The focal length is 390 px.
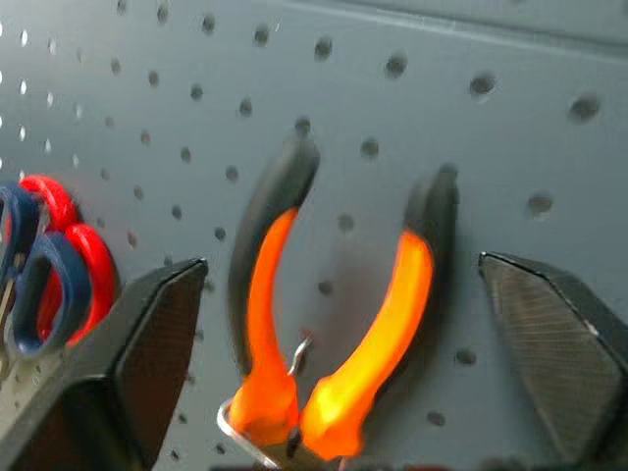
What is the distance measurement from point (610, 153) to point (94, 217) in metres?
0.21

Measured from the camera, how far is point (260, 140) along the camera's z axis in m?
0.14

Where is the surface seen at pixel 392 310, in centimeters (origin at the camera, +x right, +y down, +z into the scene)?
(2.3, 2.1, 10.7)

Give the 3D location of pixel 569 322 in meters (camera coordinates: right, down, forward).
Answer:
(0.047, 0.016, 0.070)

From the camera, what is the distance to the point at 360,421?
115mm

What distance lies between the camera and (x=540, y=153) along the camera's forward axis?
99 mm

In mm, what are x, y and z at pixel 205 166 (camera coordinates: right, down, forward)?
(-41, -27, 151)

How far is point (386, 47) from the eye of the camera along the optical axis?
0.372ft

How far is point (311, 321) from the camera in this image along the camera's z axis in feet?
0.45

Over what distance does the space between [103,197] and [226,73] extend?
0.09 metres

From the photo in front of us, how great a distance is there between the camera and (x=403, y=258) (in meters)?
0.11

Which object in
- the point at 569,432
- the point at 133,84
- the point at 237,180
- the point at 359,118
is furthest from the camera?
the point at 133,84

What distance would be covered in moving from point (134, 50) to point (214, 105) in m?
0.05

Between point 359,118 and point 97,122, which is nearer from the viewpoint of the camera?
point 359,118

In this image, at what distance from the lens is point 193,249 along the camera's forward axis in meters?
0.16

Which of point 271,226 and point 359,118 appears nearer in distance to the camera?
point 271,226

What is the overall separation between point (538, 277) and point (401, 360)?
0.06 m

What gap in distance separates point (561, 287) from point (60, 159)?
0.23 meters

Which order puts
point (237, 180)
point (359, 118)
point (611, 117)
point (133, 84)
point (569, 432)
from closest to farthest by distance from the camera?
point (569, 432), point (611, 117), point (359, 118), point (237, 180), point (133, 84)

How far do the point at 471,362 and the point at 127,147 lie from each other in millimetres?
162

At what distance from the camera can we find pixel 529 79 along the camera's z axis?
0.10 meters

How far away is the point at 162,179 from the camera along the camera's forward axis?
0.540 feet

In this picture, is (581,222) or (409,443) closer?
(581,222)
